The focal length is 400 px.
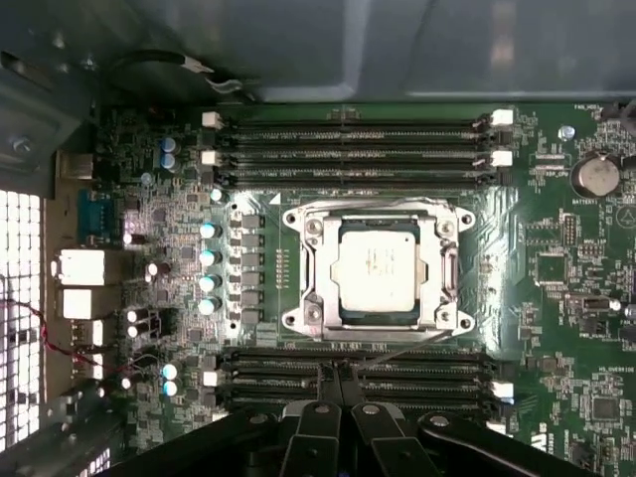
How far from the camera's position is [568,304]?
0.680ft

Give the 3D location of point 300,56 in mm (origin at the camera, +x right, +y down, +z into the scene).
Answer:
(-7, -84, 172)

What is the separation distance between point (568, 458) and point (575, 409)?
0.027 metres

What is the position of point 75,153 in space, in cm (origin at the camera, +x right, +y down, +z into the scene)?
(-12.6, -4.8, 20.4)

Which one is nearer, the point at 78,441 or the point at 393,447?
the point at 393,447

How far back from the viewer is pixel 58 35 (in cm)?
14.7

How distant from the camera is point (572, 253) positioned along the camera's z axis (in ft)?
0.681

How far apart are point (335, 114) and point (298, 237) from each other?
0.069 meters

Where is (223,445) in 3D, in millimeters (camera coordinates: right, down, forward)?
(-22, 47, 92)

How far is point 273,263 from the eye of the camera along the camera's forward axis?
0.217 metres

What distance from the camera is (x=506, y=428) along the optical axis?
0.692 ft

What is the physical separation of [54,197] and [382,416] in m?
0.184

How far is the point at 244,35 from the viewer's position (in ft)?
0.514

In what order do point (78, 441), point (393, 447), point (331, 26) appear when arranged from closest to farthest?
point (393, 447) → point (331, 26) → point (78, 441)

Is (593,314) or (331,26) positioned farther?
(593,314)

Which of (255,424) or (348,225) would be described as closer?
(255,424)

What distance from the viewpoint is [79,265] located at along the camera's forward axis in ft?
0.633

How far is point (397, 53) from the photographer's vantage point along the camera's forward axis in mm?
162

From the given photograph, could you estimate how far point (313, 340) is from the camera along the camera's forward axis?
215mm

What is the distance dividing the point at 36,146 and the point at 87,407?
137 mm

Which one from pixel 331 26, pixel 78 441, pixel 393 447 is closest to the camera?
pixel 393 447

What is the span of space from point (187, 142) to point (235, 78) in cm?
4.8

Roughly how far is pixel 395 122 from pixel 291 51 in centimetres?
6.9
